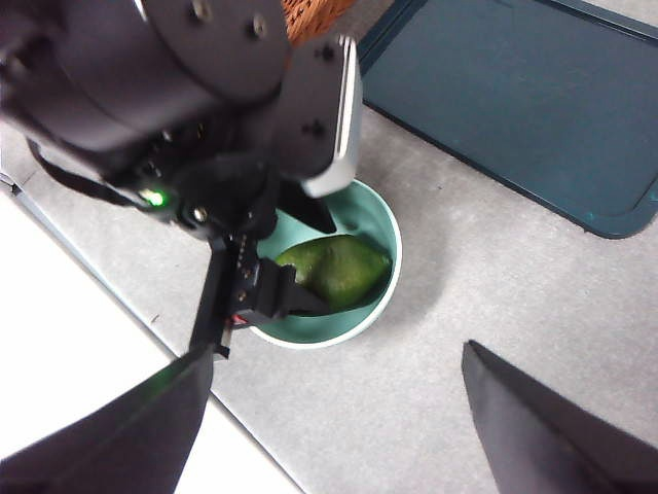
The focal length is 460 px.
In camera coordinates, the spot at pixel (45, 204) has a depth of 44.6 centimetres.
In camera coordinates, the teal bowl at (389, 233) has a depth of 30.5 centimetres.
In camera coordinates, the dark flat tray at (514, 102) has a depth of 36.0 centimetres.
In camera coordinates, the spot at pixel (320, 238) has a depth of 32.1 centimetres.
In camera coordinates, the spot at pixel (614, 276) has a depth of 30.3 centimetres.
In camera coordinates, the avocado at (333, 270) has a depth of 29.7 centimetres.
